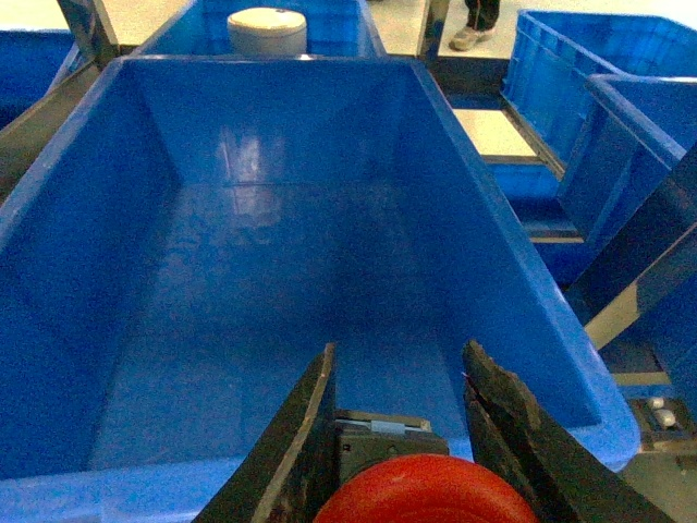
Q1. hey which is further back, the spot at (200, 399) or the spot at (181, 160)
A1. I think the spot at (181, 160).

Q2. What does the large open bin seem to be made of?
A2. Smooth plastic

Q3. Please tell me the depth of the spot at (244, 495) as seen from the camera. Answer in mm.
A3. Roughly 62 millimeters.

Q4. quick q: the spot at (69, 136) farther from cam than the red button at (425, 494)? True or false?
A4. True.

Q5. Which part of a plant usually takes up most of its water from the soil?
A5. The roots

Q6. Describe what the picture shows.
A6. A gripper with dark fingers and a rounded red object between them is above an empty blue bin, with more blue containers around it and part of a person's leg and shoe in the background.

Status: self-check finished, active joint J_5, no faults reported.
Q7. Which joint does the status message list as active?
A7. The active joint is J_5.

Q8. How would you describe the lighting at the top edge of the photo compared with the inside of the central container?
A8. Brighter at the top edge

